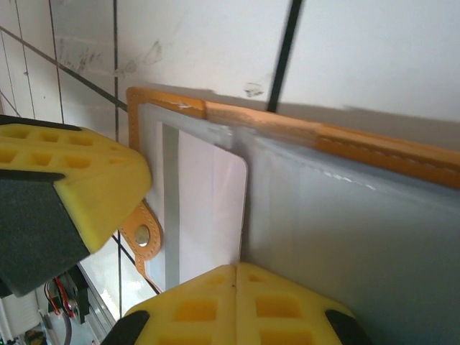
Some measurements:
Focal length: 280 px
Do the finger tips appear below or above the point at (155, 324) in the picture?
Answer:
above
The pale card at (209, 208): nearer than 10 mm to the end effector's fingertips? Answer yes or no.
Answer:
no
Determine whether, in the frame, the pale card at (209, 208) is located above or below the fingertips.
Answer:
above
